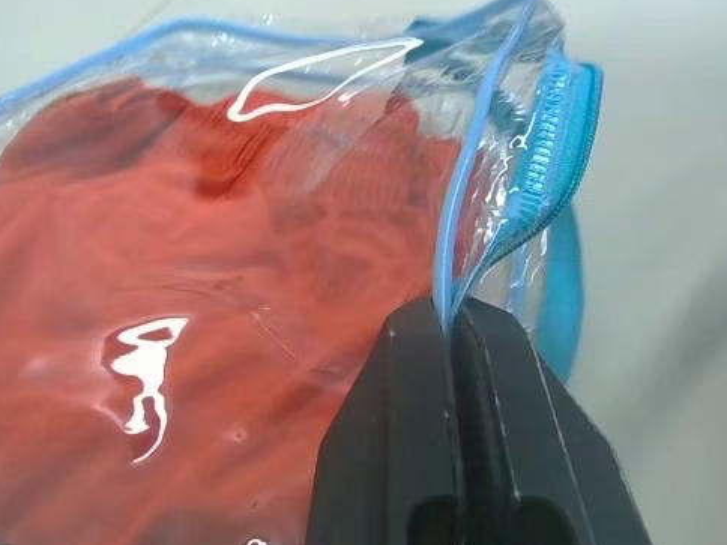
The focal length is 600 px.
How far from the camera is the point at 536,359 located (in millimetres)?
71

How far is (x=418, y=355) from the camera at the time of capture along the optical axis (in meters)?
0.072

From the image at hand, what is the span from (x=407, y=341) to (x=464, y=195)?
0.127 feet

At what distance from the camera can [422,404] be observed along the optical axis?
0.212ft

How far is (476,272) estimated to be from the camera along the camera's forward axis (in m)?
0.091

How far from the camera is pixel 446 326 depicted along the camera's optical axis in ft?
0.266

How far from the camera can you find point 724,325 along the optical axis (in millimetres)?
207

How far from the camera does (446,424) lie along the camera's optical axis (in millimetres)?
63

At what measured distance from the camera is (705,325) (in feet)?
0.677

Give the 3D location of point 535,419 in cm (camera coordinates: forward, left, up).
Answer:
(6.3, -1.9, -1.6)

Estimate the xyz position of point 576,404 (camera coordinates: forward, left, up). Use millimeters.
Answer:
(66, -24, -15)
